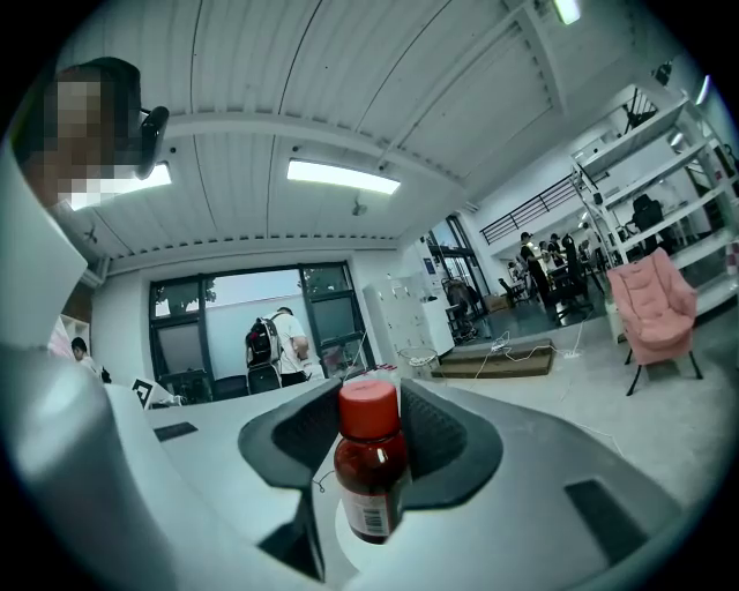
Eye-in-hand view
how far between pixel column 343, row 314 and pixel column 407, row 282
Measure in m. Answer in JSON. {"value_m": 1.38}
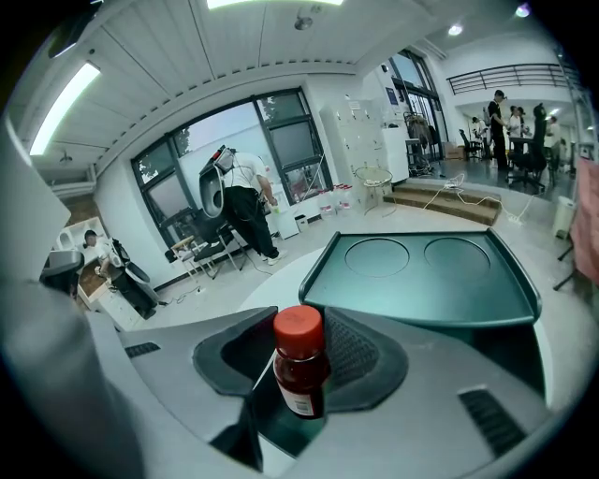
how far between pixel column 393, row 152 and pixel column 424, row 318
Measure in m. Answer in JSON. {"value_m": 3.17}
